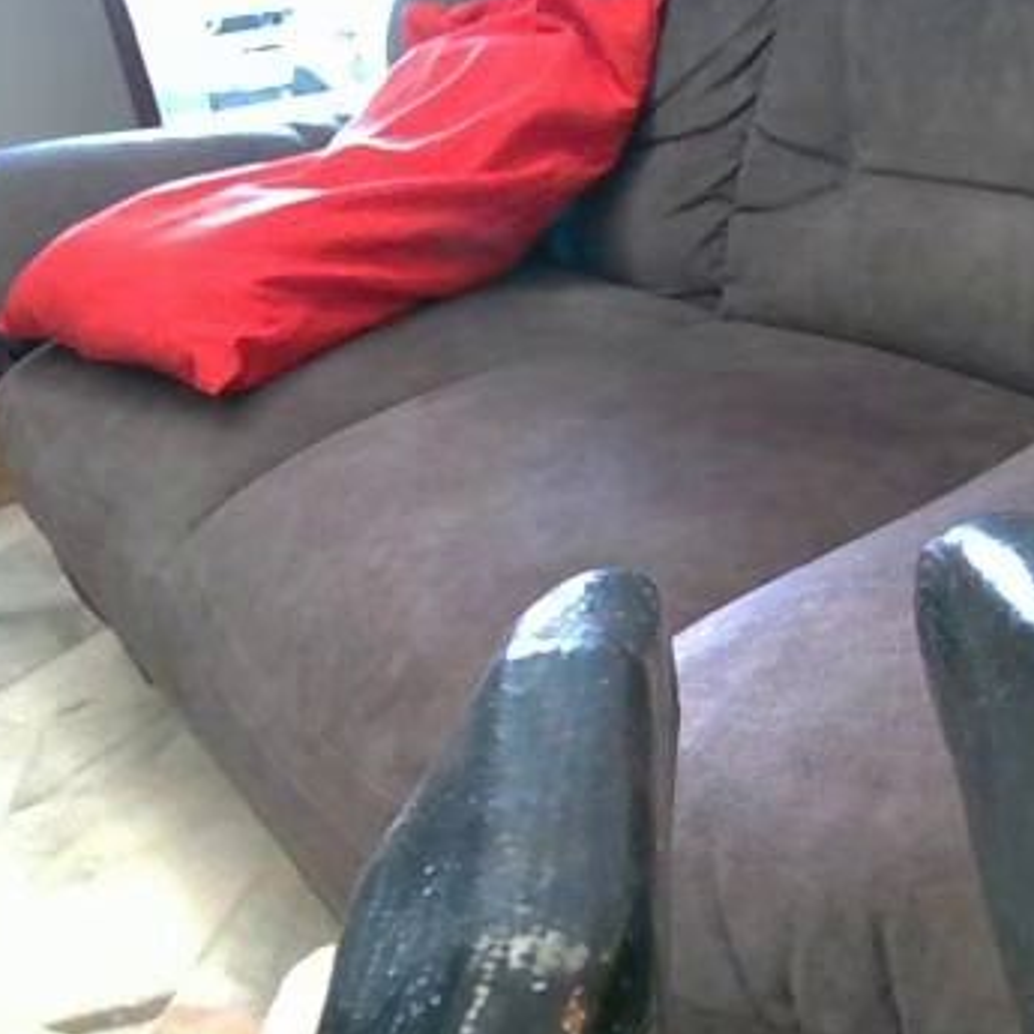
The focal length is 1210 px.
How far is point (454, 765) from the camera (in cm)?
6.7
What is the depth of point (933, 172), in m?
0.847
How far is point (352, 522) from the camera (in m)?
0.722
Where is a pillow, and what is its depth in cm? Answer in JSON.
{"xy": [223, 277], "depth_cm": 89.0}
